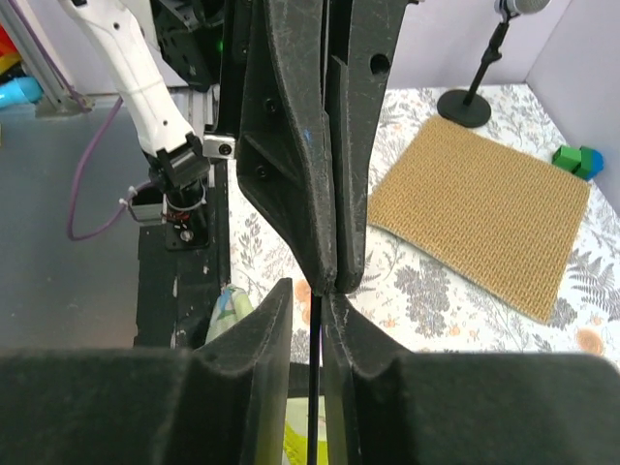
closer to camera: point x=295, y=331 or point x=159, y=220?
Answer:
point x=295, y=331
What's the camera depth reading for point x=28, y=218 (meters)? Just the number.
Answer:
0.626
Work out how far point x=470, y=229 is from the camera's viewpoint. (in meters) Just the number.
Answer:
0.639
